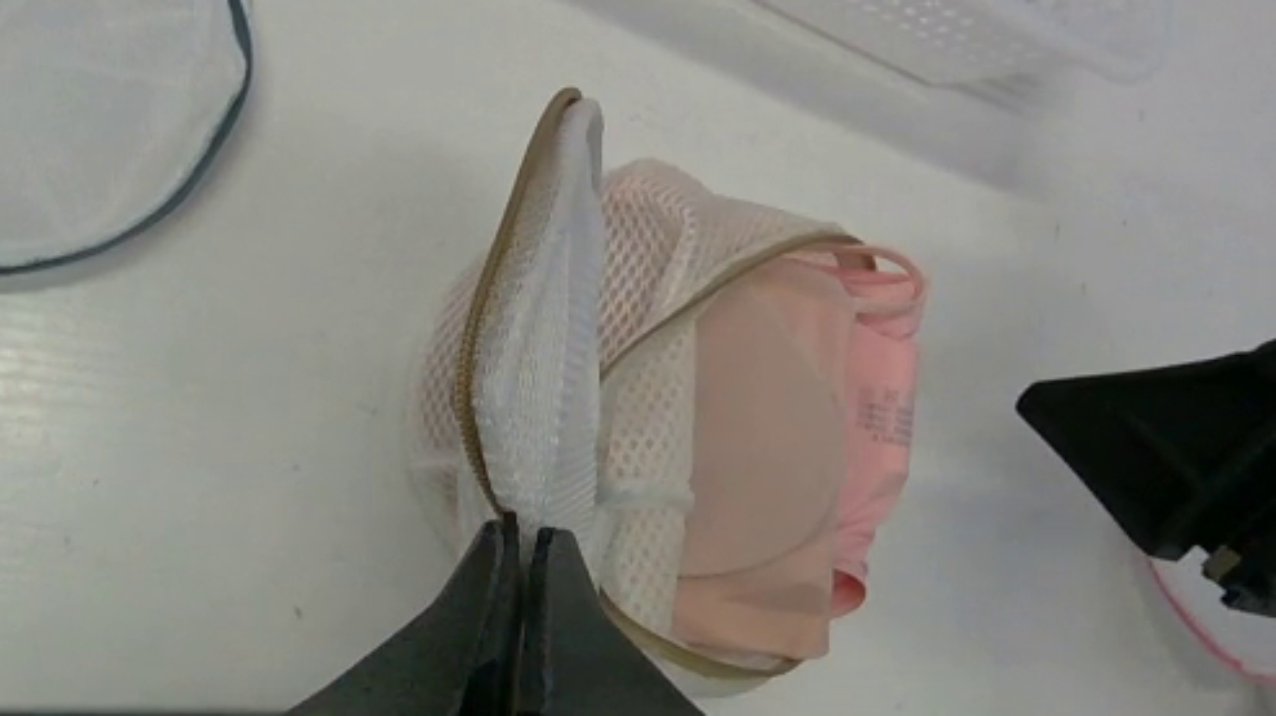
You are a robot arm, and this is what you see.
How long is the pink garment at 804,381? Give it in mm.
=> 129mm.
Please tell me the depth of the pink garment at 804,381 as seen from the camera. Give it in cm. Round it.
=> 32cm.
